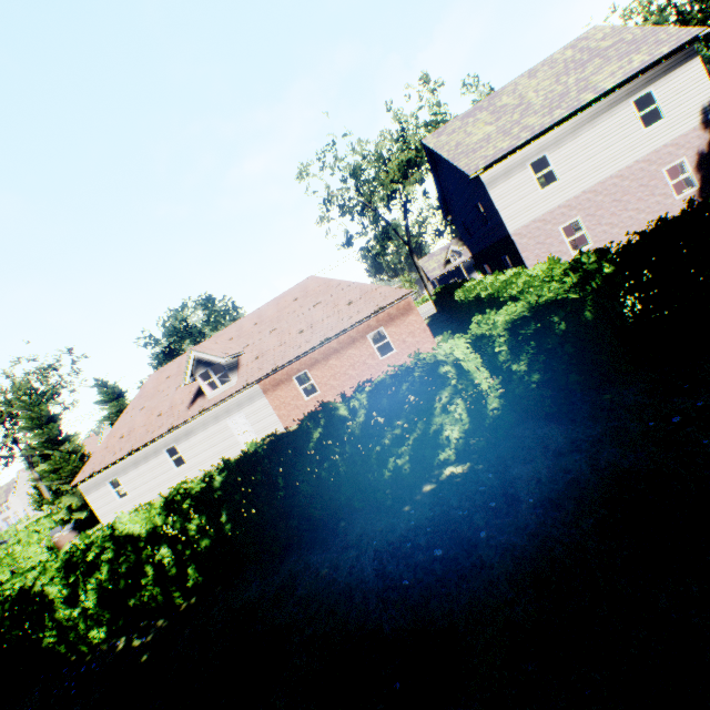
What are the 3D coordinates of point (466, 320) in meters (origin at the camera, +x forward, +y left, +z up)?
(22.75, -7.14, 2.24)

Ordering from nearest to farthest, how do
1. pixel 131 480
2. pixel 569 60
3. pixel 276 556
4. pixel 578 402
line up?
pixel 578 402
pixel 276 556
pixel 569 60
pixel 131 480

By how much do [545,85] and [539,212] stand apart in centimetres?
760

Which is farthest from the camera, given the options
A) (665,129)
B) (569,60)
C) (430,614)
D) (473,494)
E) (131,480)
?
(131,480)

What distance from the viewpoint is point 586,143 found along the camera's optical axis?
16906mm

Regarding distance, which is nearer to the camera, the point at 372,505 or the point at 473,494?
the point at 473,494

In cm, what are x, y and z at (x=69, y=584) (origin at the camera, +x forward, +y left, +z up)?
(785, 631, -506)

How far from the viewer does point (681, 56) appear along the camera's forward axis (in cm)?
1589

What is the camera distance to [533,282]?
366 inches

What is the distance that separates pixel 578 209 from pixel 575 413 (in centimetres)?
1525

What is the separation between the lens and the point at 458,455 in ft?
23.1

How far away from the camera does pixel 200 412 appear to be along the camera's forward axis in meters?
21.6

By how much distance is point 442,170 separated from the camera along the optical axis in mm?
23312

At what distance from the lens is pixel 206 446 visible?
22.2 m

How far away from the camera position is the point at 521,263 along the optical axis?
730 inches

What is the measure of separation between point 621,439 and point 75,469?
3242 cm

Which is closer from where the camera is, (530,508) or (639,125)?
(530,508)

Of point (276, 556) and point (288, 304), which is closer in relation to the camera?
point (276, 556)

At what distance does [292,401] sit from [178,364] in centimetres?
1118

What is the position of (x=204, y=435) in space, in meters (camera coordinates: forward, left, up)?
(22.09, 9.36, -5.01)

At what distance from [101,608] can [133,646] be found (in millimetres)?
1041

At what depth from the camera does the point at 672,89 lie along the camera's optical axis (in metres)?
16.1

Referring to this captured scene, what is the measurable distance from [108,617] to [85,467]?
2029cm
